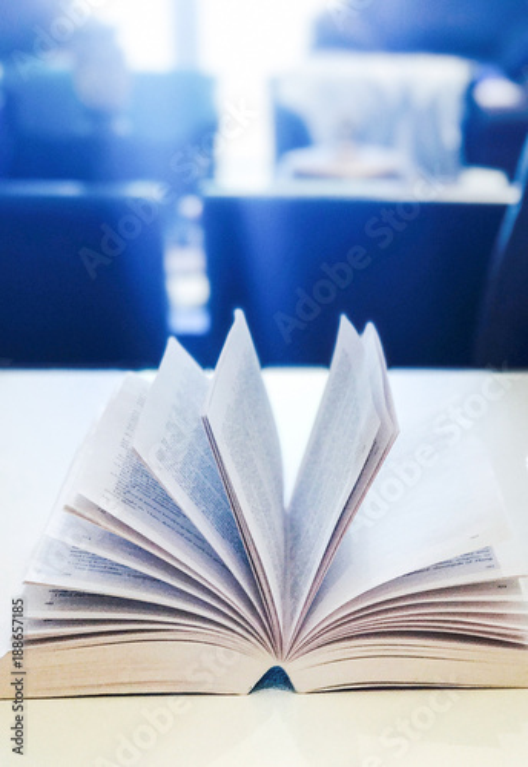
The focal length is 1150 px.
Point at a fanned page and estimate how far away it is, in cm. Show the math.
Location: (250, 462)
Opposite edges: (235, 315), (278, 649)
Size in pixels = √((278 - 235)² + (649 - 315)²) = 337 px
True size ≈ 14.0 cm
Depth = focal length · true size / size in pixels = 1150 · 14.0 / 337 = 47.8 cm
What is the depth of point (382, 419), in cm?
45.7
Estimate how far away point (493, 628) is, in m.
0.466
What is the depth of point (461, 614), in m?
0.466
